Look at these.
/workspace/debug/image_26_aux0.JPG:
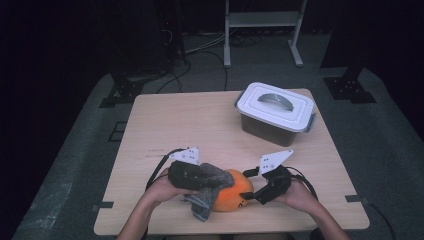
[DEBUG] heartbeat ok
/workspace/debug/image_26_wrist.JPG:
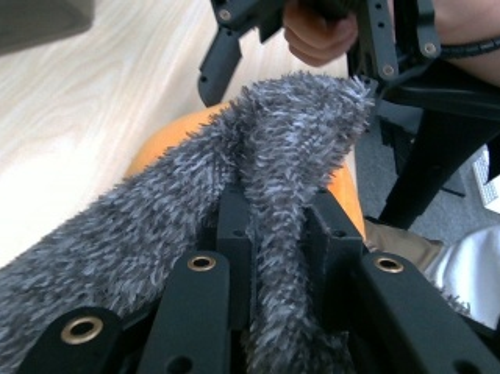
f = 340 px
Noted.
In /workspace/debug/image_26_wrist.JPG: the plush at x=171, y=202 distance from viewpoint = 9.2 cm.
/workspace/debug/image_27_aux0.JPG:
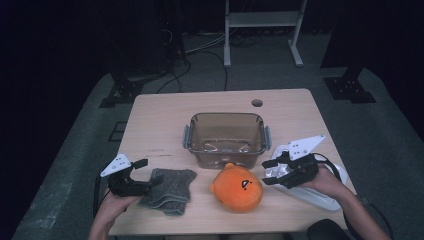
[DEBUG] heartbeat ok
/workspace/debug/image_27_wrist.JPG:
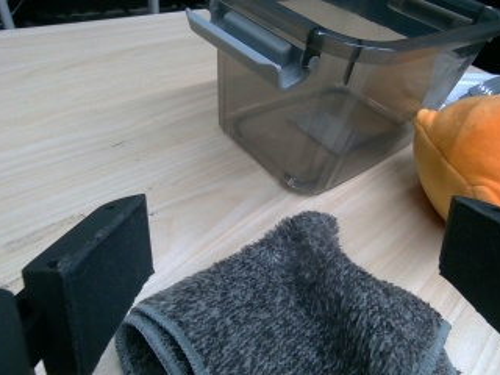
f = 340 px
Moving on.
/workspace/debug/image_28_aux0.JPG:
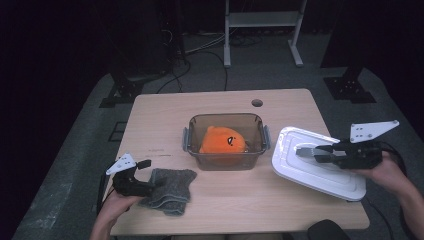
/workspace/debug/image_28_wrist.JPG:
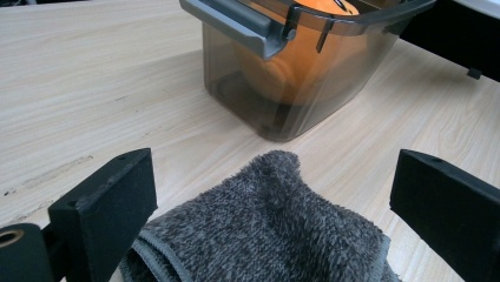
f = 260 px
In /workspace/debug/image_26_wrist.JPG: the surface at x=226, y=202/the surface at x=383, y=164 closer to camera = The surface at x=226, y=202.
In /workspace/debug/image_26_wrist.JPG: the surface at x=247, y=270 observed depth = 7.9 cm.
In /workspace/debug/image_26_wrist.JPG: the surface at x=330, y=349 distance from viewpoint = 7.8 cm.
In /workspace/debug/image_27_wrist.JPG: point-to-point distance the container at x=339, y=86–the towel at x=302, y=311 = 13.0 cm.
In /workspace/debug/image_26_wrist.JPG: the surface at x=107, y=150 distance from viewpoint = 25.2 cm.
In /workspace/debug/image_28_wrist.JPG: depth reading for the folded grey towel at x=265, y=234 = 15.7 cm.
